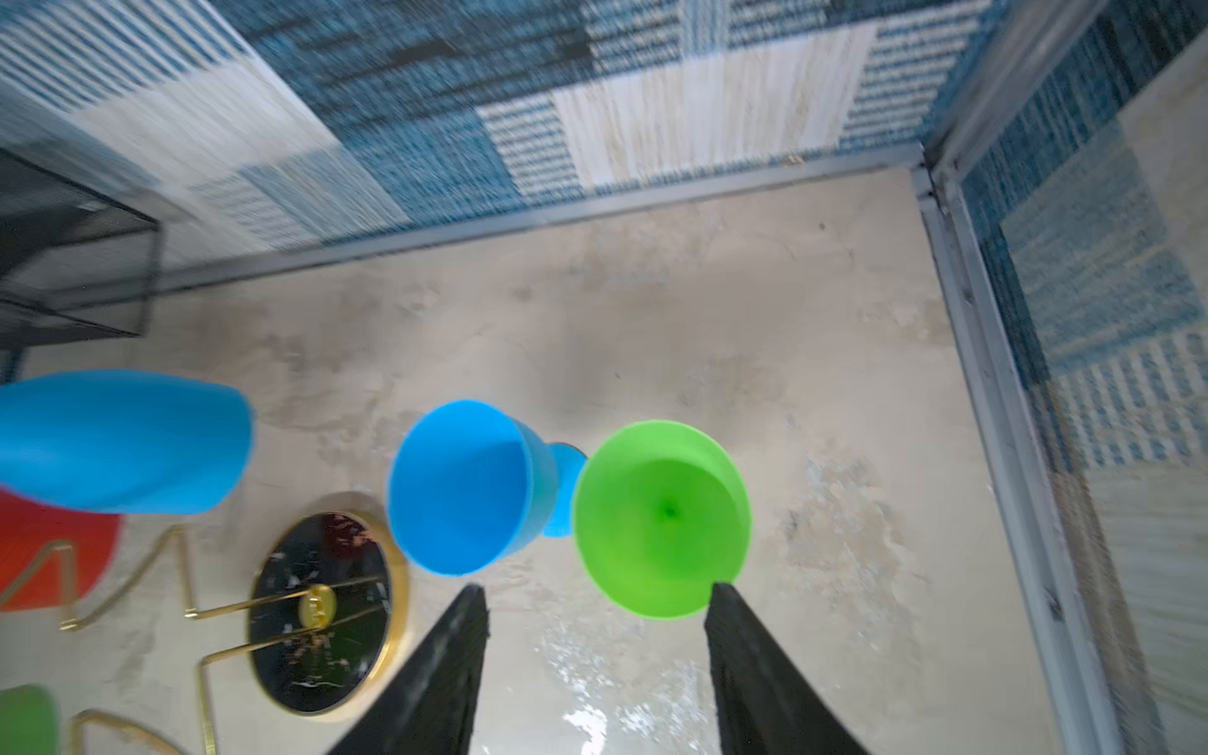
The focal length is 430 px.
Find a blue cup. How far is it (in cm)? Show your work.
Position in the image: (115, 441)
Opposite edges: (125, 513), (127, 370)
Apparent size = √((127 - 125)² + (513 - 370)²) = 143 px
Actual size ≈ 7.6 cm
Depth = focal length × actual size / apparent size = 430 × 7.6 / 143 = 22.9 cm
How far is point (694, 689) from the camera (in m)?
0.319
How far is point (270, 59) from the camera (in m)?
0.333
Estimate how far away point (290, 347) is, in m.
0.487
